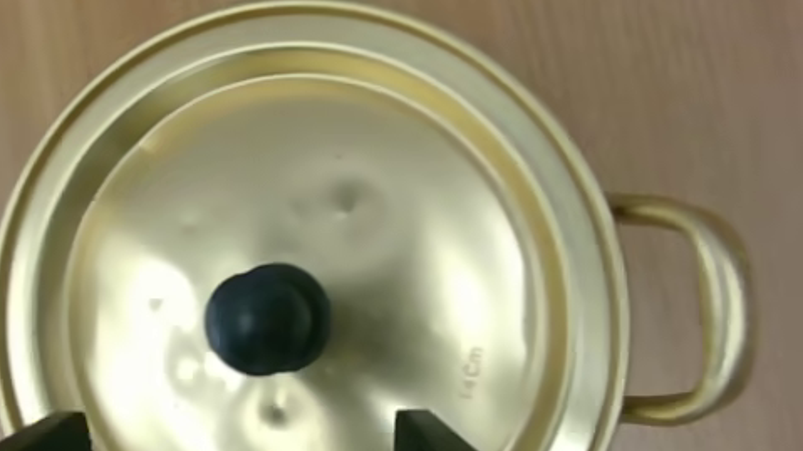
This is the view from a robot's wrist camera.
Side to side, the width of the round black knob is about 1.2 inches.
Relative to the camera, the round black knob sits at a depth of 5.8 inches.
